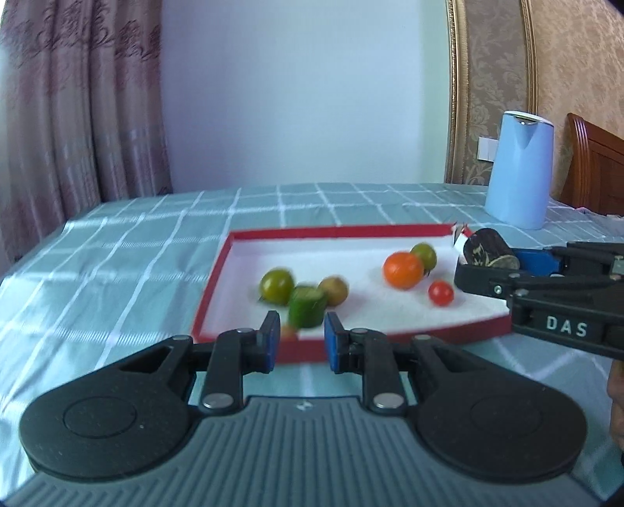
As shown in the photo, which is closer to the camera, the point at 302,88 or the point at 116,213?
the point at 116,213

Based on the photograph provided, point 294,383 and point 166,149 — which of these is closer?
point 294,383

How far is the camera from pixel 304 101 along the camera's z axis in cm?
107.1

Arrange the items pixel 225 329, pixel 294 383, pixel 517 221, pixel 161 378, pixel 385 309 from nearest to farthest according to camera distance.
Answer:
1. pixel 161 378
2. pixel 294 383
3. pixel 225 329
4. pixel 385 309
5. pixel 517 221

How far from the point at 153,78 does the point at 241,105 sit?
472 millimetres

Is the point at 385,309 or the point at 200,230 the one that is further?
the point at 200,230

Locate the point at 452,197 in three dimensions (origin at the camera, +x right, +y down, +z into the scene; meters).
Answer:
(0.356, -0.119, 0.625)

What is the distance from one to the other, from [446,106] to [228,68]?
91.5cm

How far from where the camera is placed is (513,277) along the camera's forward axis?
130mm

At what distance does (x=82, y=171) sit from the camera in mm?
717

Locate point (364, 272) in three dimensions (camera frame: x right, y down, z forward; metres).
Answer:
(0.071, 0.030, 0.333)

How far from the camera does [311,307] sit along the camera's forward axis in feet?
0.795

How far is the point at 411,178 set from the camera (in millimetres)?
1143

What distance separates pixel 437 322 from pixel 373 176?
39.34 inches

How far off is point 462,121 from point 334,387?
1.065 meters

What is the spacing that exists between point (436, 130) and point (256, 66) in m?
0.785

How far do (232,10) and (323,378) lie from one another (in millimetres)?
1353

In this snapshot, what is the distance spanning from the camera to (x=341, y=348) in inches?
3.99

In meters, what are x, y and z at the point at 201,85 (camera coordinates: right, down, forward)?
(-0.450, -0.707, 1.076)

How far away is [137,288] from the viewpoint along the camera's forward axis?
304 mm

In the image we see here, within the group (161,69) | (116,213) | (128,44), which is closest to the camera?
(116,213)

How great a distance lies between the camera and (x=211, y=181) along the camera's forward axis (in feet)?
4.182

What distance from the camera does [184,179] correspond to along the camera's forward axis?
1.288m
